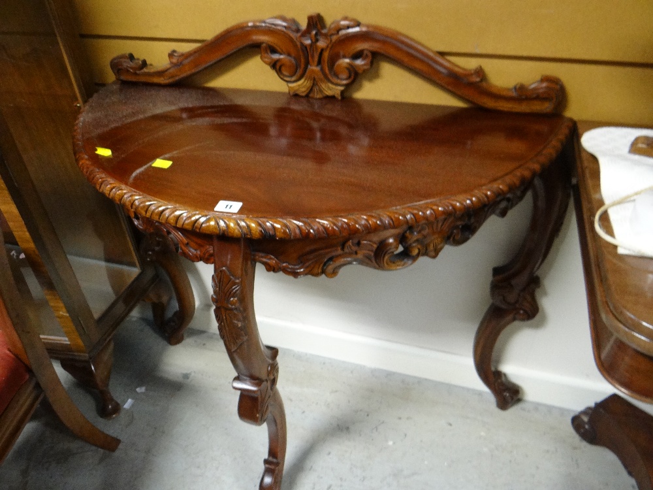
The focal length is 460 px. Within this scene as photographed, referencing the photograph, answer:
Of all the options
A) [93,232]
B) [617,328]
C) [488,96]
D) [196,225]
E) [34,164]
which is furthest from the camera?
[93,232]

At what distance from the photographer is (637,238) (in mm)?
465

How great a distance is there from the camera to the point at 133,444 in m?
1.07

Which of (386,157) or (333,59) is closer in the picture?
(386,157)

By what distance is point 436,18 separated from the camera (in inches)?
28.5

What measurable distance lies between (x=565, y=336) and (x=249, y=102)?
2.77 feet

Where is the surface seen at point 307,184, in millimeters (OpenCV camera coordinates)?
(-24, -76, 579)

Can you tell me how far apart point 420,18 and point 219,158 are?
0.40m

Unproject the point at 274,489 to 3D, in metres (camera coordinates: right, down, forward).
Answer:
(-0.10, 0.49, 0.92)

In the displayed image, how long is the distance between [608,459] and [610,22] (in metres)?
0.91

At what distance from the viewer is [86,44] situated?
0.90m

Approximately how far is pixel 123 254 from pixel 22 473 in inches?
20.6

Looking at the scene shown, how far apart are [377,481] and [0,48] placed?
111 centimetres

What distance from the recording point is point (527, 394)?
44.9 inches

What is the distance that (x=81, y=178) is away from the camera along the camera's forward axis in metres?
0.98

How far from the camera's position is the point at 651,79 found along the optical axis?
0.69 meters

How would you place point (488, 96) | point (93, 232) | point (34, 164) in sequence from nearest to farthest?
point (488, 96)
point (34, 164)
point (93, 232)

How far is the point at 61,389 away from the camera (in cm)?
85

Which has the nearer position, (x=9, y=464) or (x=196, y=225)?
(x=196, y=225)

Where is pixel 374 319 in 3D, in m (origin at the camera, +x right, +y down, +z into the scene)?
(0.12, 0.19, 1.16)

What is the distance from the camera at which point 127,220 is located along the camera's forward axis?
107 cm

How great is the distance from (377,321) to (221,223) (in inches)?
27.9

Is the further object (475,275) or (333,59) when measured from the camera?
(475,275)
